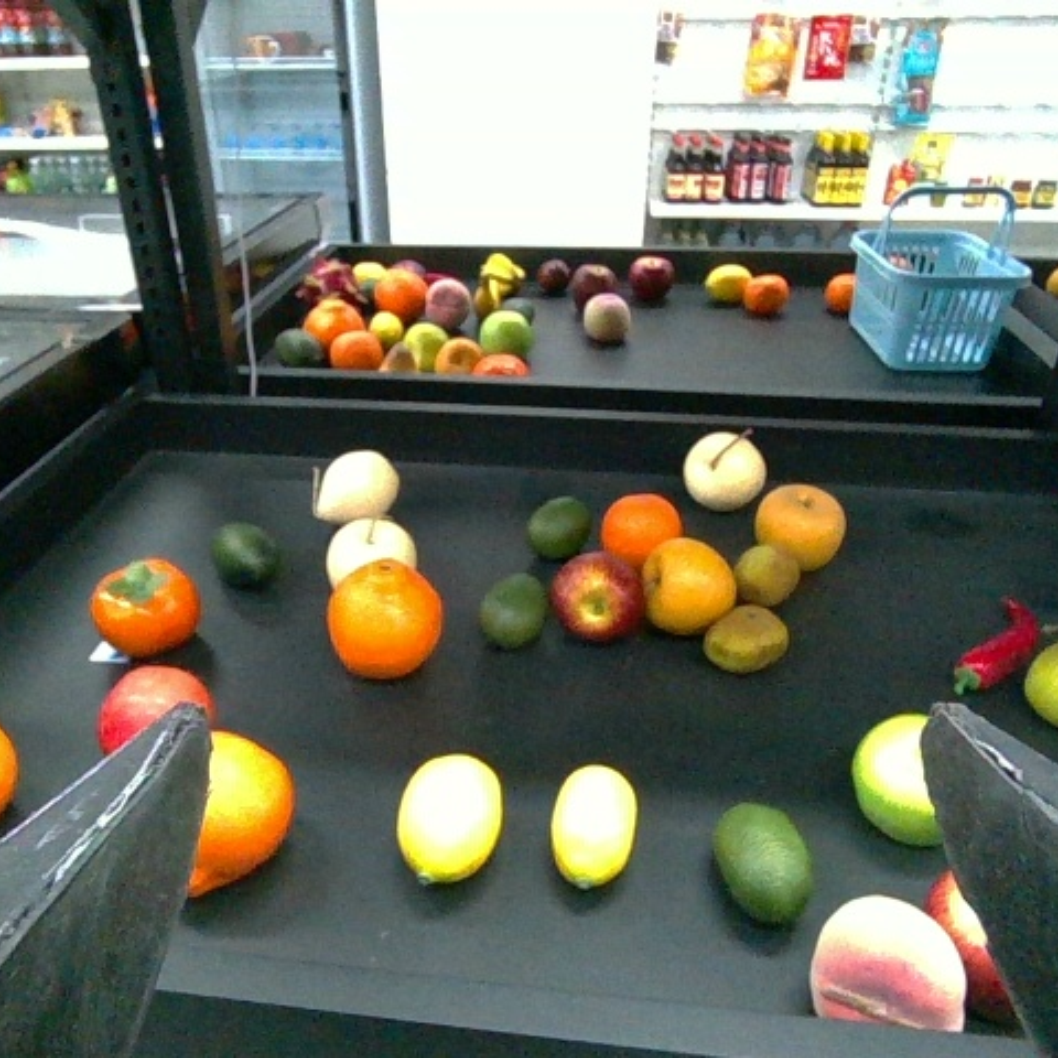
Input: To tow the avocado over to the red chilli, which way should the robot drag it, right or left?
Output: right
Input: If the red chilli and the avocado were packed into a tray keeping their left-to-right order from the photo, which end would the red chilli go in, right or left?
Output: right
